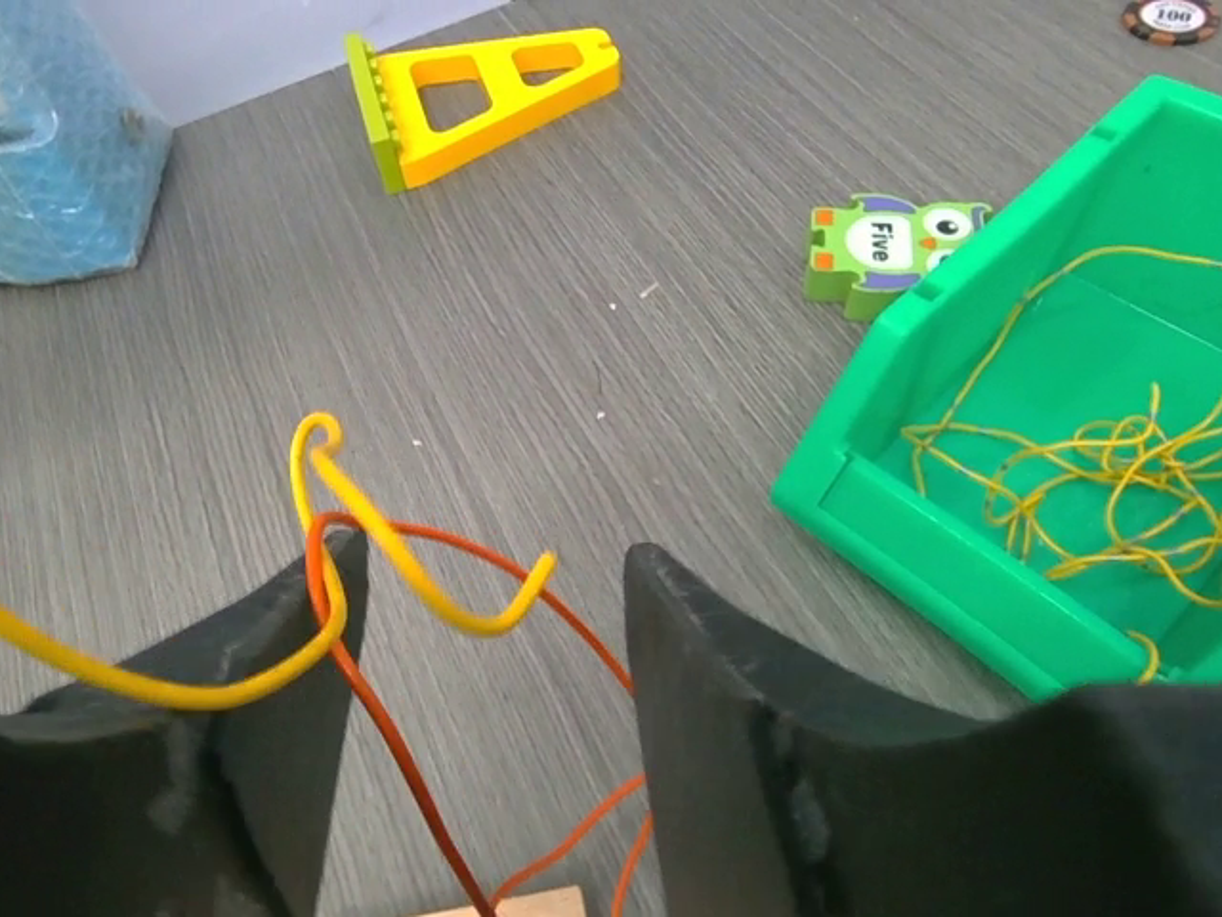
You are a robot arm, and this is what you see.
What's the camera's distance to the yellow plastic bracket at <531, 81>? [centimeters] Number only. 43.8
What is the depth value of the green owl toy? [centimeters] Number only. 32.4
